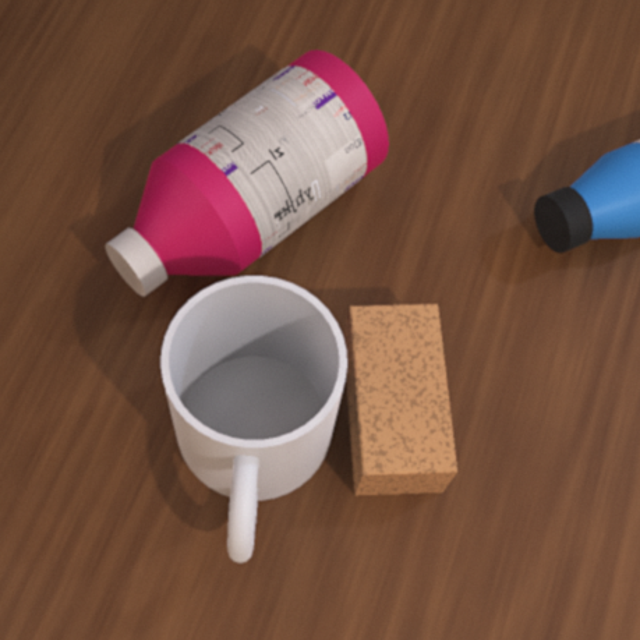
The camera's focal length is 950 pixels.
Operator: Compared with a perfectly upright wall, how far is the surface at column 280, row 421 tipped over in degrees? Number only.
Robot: 90
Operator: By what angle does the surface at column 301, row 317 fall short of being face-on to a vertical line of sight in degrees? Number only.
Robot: 90
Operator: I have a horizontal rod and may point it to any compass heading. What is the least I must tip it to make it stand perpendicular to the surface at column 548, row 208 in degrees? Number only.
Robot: 1
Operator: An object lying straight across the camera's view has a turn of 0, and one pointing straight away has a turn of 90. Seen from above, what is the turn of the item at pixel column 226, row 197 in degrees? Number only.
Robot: 43
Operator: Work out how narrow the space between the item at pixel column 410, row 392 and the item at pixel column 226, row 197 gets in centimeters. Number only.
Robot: 5.0
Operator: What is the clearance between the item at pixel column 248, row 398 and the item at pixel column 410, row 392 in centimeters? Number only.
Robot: 0.9
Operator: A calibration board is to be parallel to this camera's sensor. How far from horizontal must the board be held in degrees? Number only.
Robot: 25
